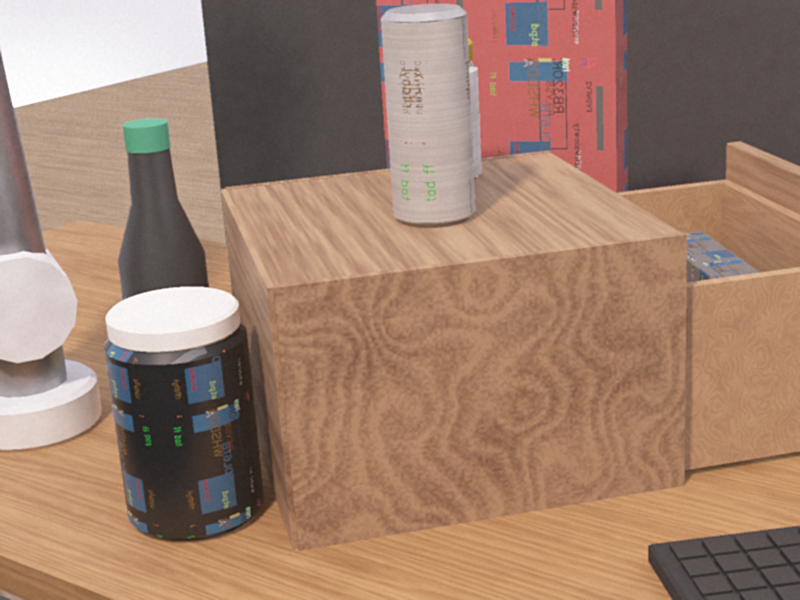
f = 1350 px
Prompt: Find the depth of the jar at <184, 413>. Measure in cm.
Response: around 79.6cm

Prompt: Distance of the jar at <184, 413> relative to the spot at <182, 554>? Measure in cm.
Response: around 8.9cm

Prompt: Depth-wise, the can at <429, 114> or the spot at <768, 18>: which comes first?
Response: the can at <429, 114>

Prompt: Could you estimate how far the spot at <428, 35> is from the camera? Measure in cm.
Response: around 81.0cm

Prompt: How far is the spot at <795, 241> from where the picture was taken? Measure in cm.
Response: around 95.6cm

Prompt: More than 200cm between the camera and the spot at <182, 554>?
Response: no

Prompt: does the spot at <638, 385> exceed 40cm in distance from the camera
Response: yes

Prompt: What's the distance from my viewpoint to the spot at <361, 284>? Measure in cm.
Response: around 76.7cm

